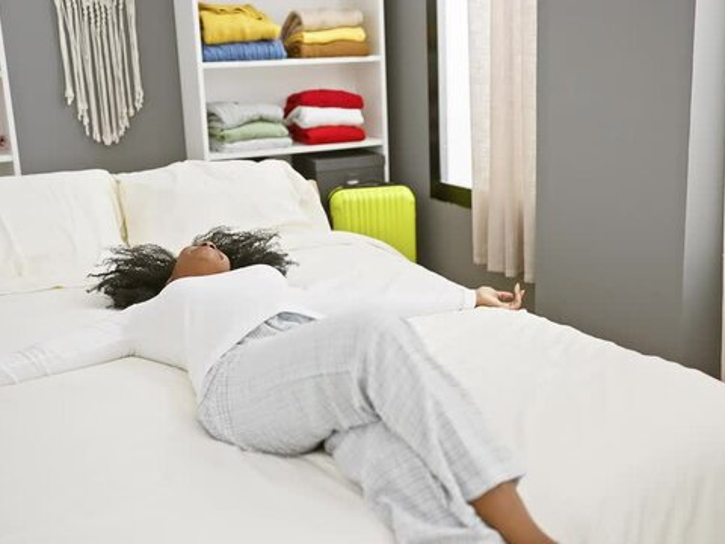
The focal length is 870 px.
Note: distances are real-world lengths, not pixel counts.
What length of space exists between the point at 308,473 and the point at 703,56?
149cm

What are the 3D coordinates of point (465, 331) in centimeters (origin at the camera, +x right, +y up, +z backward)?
(23, -13, -190)

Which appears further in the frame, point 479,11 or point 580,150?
point 479,11

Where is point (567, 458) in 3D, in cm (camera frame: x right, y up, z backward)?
(31, -29, -132)

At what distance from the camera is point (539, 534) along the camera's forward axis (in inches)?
46.3

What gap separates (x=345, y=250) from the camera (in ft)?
9.22

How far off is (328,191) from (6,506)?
7.72 ft

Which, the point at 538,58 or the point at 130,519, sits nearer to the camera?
the point at 130,519

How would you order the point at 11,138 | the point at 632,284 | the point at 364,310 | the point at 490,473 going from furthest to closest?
the point at 11,138 → the point at 632,284 → the point at 364,310 → the point at 490,473

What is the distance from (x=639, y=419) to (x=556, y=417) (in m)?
0.13

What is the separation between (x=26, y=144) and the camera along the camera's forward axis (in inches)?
126

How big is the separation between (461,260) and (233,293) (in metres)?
1.86

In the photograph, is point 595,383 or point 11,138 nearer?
point 595,383

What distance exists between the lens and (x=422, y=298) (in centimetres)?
205

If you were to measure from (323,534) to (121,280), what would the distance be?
125 cm

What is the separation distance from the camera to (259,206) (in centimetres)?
299

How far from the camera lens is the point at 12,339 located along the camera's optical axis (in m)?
2.11

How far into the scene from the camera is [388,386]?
1.30m

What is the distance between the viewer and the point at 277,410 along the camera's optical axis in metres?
1.42

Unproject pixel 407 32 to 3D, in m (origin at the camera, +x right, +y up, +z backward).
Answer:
(0.18, 0.98, -3.56)

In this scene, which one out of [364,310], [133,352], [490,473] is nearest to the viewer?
[490,473]

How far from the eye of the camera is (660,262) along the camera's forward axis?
2.33 meters

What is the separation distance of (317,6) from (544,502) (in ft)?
9.21
